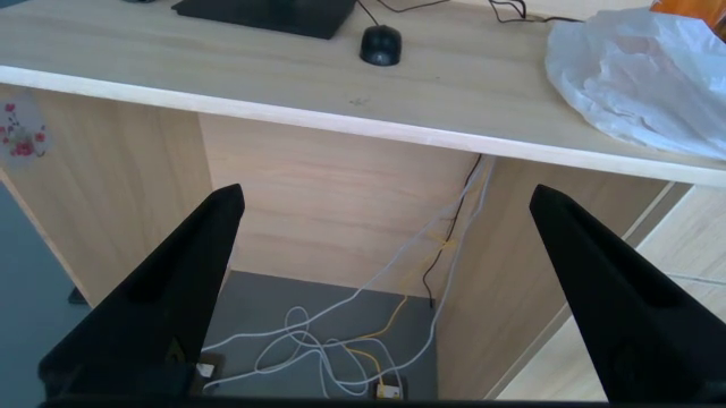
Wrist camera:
Taking depth into account, point (708, 100) and point (221, 68) are 17.8 inches apart.
Ranking point (708, 100) and point (415, 218) by depth, the farther comes out as point (415, 218).
From where the picture was taken, point (241, 303) is about 47.0 inches away.
